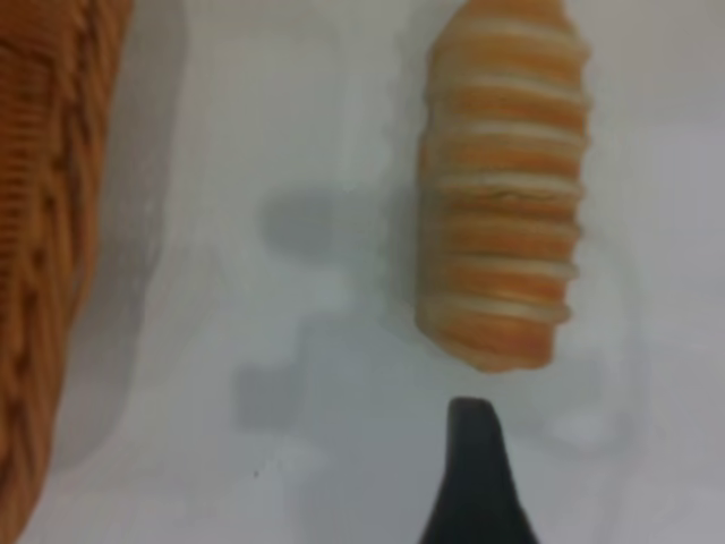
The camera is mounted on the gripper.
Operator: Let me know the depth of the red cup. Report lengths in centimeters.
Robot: I'd need a view that shows the red cup, and this one doesn't.
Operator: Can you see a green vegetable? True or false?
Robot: false
